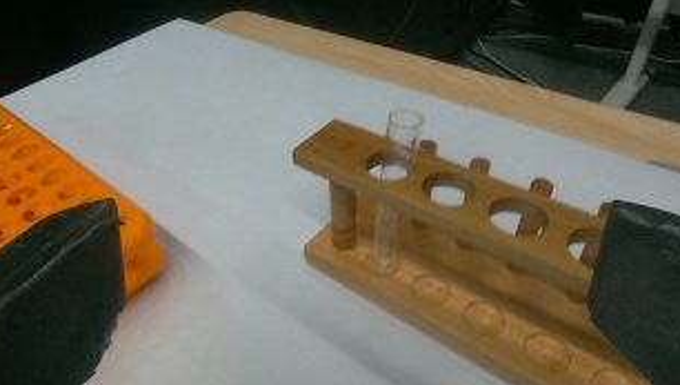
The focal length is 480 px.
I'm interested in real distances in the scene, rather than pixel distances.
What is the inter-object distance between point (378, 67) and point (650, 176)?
276 mm

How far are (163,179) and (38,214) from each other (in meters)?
0.106

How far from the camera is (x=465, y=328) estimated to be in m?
0.239

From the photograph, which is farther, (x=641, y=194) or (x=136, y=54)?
(x=136, y=54)

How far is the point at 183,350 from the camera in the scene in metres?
0.251

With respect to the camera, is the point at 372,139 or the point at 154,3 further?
the point at 154,3

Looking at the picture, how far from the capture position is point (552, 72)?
1740mm

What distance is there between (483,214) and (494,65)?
5.720 ft

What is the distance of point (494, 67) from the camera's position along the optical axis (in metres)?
1.779

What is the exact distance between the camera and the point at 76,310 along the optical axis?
0.068 meters

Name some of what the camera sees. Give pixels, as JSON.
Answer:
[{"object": "wooden stand", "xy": [503, 259]}]

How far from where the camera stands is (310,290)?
0.912ft

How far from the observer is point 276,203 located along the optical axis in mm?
335

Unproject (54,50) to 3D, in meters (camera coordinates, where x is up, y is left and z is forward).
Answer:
(0.330, 0.660, 1.067)

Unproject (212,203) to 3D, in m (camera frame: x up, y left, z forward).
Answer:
(-0.008, 0.091, 0.339)

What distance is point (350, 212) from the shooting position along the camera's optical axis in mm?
261

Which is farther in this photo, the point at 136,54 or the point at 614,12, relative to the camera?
the point at 614,12

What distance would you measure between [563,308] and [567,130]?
220mm
